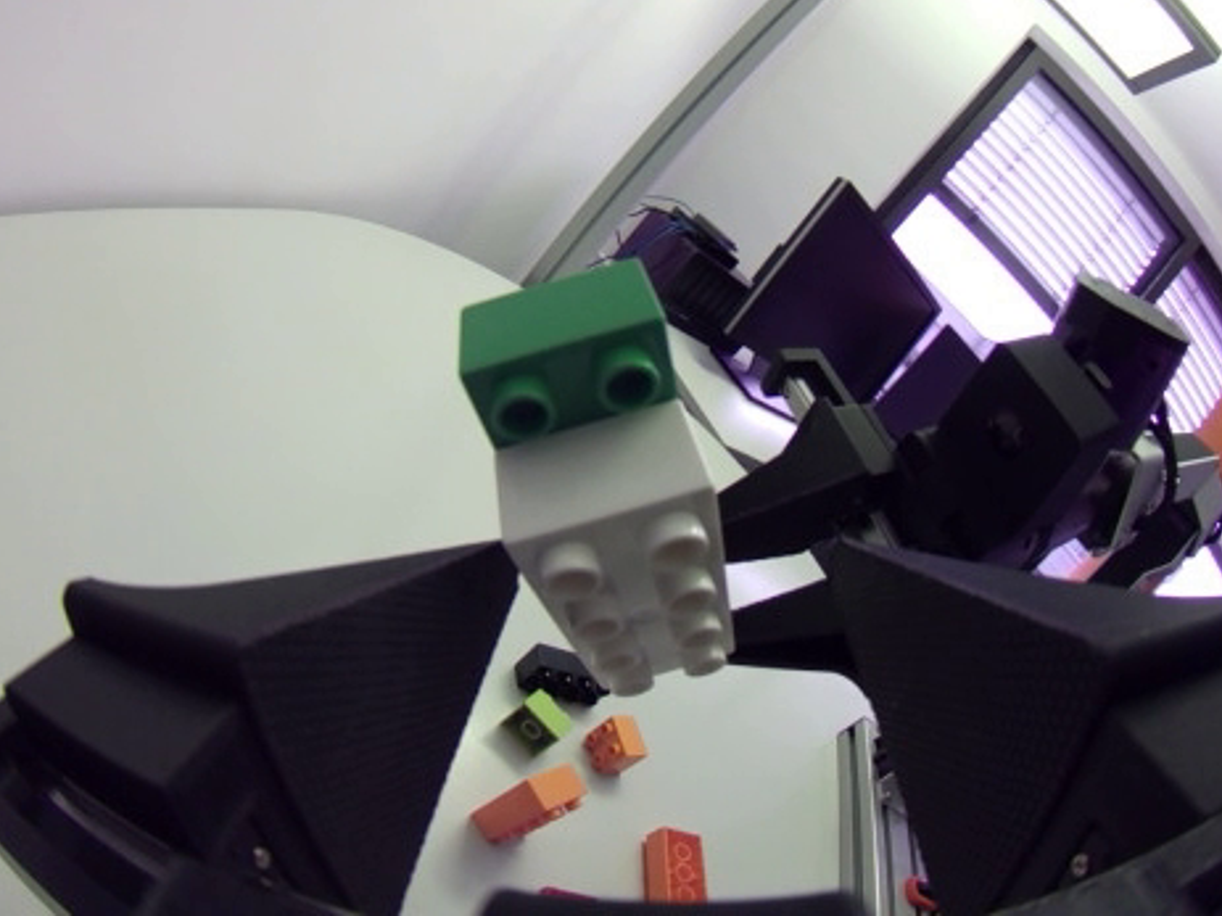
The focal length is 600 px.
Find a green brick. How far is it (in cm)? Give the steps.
Location: (566, 365)
Edges: (463, 382), (663, 325)
Apparent span = sqrt((663 - 463)**2 + (382 - 325)**2) = 208 px
Physical span ~ 3.0 cm
Distance = focal length * physical span / apparent span = 600 * 3.0 / 208 = 8.7 cm
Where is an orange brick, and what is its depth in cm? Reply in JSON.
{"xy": [542, 798], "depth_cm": 23.3}
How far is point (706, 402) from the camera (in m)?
1.18
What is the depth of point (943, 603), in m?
0.07
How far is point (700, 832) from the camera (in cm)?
34.0
